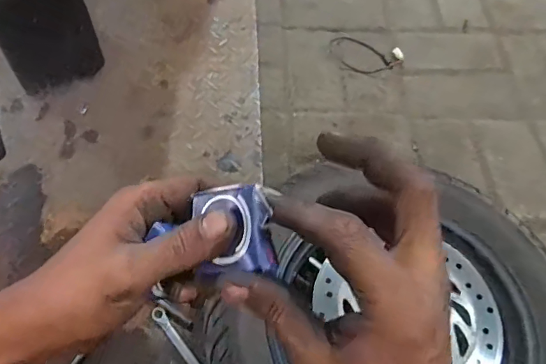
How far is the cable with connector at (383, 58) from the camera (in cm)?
90.1
